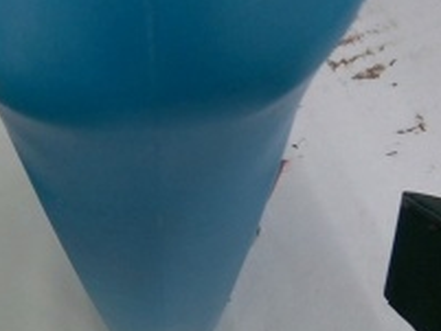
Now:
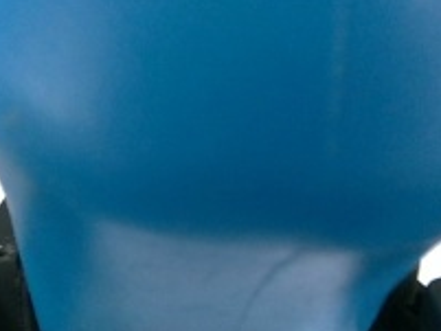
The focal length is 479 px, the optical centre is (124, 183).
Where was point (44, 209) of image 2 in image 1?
on the gripper
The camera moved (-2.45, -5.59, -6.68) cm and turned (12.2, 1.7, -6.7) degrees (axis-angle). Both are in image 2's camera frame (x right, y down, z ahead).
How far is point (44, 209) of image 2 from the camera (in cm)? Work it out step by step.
Same point in image 1: it moves with the camera, so can't triangulate
Depth ~ 5.1 cm
